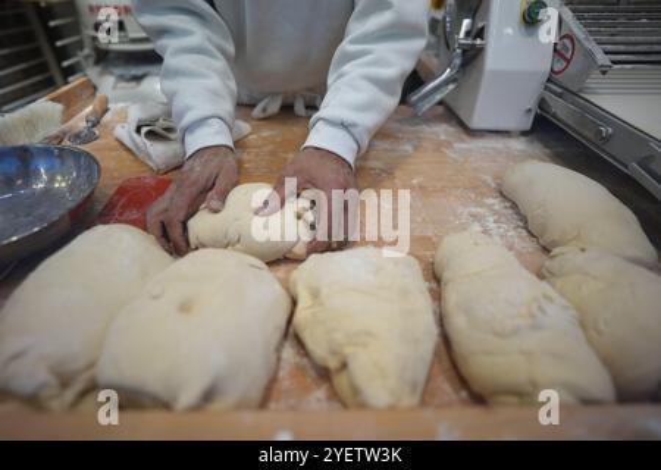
does the camera sit more than 40 cm from the white cloth at pixel 159,135
A: No
B: Yes
Answer: B
Estimate the distance between the camera and the warning sticker.
A: 142 cm
B: 86 cm
Answer: B
Please compare the raw dough piece at pixel 199,334 and the point at 206,184 and say which is nearer to the camera.
A: the raw dough piece at pixel 199,334
B: the point at 206,184
Answer: A
Find the distance between the point at 75,107 and the camera.
A: 104 cm
B: 415 cm
C: 208 cm
Answer: A
What's the distance to the point at 43,113 from the camera position?
A: 21 cm
B: 44 cm
C: 90 cm
Answer: C
